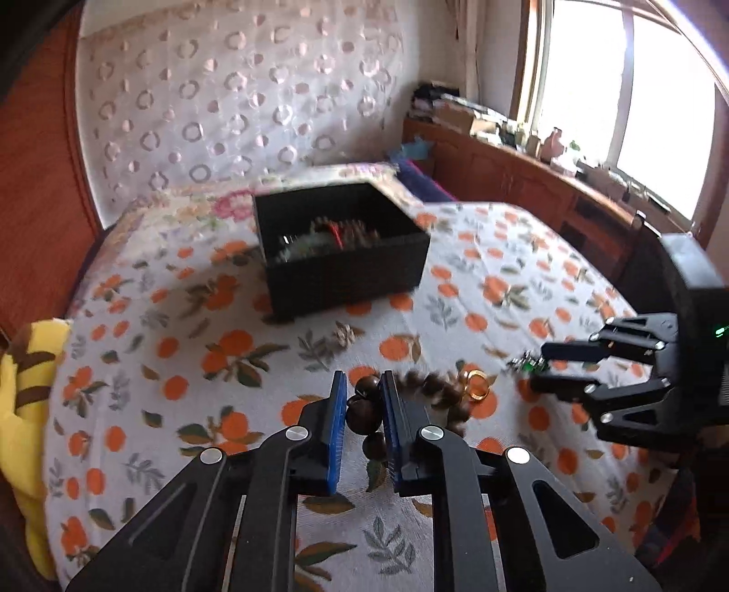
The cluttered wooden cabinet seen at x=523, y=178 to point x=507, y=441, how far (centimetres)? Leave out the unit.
148.4

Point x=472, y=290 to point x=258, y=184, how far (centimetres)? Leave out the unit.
116.2

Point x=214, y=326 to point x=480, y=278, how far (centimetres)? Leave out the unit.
25.2

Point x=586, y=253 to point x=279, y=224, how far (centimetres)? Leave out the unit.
153.8

